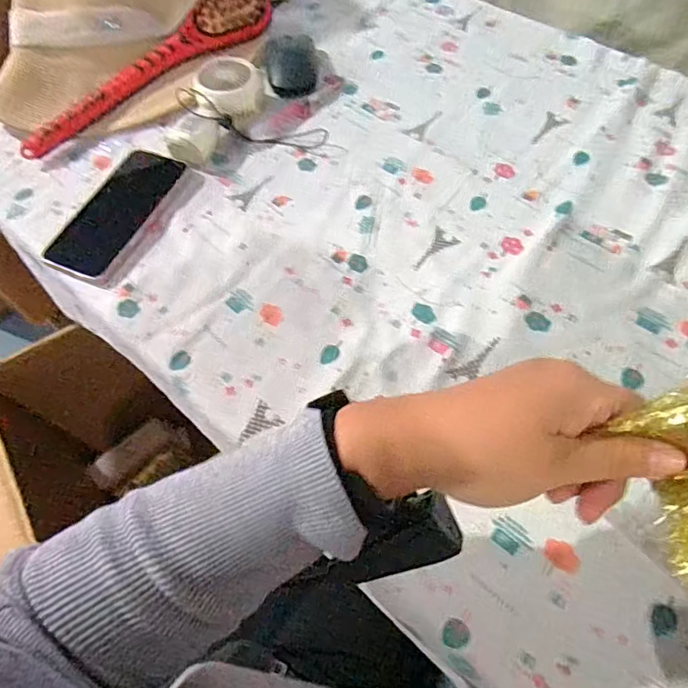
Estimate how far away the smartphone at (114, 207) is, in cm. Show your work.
Edges: (163, 156), (66, 271)
Physical size across the view ≈ 14.3 cm
Size in the image = sqrt((163 - 66)^2 + (271 - 156)^2) = 150 px
Focal length ≈ 530 px
Distance from the camera = focal length * physical size / size in the image = 530 * 14.3 / 150 = 50.5 cm
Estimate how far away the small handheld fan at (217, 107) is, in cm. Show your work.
Edges: (167, 151), (254, 64)
Physical size across the view ≈ 12.6 cm
Size in the image = sqrt((254 - 167)^2 + (151 - 64)^2) = 123 px
Distance from the camera = focal length * physical size / size in the image = 530 * 12.6 / 123 = 54.3 cm
